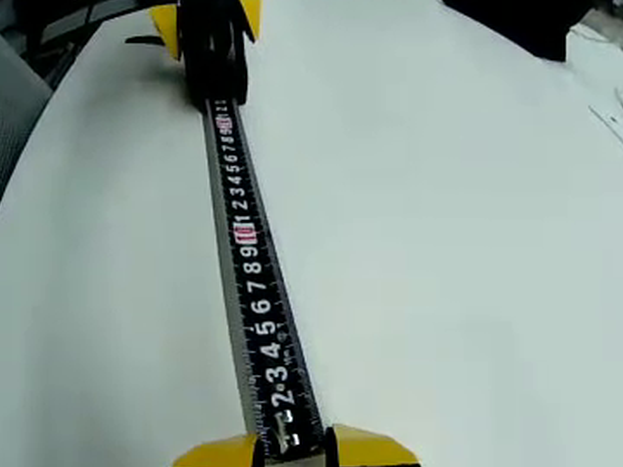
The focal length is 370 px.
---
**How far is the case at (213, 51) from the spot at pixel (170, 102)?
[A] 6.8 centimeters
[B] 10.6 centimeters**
A

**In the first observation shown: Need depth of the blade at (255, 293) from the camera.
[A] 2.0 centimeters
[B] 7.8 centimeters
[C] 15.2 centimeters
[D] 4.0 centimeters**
C

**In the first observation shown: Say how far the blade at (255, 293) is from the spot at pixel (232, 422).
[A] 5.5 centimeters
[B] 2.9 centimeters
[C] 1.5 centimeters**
A

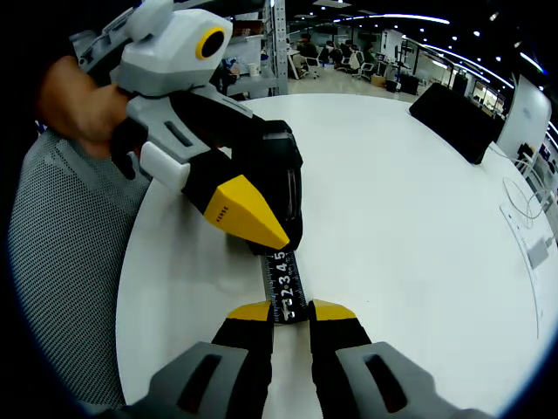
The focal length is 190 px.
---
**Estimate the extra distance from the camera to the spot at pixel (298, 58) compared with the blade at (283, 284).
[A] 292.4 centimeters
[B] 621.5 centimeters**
A

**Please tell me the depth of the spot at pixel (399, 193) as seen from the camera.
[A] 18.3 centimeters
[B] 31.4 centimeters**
A

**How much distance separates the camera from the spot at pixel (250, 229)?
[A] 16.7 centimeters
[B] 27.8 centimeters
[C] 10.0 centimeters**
C

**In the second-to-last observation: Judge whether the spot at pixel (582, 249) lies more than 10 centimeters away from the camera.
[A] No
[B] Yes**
B

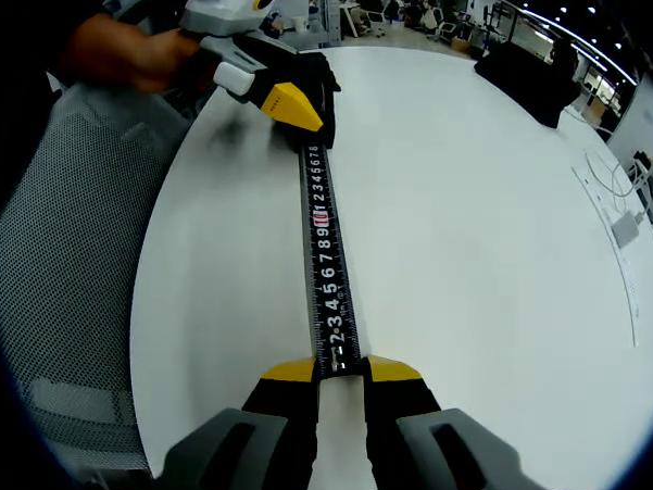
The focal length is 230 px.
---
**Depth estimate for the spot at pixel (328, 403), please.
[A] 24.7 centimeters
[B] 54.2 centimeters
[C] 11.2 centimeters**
C

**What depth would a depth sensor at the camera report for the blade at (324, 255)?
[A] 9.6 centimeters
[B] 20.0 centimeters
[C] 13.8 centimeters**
C

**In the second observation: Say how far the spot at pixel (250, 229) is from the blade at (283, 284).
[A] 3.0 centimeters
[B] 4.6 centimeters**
B

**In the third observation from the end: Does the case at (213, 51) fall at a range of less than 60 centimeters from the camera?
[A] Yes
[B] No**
A

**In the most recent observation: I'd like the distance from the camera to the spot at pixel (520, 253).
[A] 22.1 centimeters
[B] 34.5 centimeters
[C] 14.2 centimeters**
C

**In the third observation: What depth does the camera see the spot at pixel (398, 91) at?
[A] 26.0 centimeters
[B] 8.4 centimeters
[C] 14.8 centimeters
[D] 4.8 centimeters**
A

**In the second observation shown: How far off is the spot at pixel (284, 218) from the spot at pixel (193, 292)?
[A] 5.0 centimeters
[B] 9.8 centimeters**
B

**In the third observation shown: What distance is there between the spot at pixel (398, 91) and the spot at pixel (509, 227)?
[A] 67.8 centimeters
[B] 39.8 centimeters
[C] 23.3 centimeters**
C

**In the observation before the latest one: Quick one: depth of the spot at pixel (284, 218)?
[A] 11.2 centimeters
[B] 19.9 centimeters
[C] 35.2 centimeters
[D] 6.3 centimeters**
A

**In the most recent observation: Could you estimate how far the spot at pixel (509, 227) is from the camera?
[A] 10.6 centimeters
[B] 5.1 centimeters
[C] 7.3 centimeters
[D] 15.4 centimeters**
D

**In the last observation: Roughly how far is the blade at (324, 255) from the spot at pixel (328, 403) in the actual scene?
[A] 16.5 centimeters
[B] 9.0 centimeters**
B

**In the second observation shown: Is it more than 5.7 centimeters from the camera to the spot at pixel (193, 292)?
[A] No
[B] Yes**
B

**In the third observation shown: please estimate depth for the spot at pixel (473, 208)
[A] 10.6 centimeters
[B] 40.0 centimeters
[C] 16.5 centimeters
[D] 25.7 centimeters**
C

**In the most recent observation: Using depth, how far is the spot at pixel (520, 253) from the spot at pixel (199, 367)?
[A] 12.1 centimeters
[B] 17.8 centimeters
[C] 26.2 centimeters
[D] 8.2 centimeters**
C

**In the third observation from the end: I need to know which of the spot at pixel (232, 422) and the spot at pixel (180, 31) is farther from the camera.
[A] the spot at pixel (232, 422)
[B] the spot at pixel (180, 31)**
B

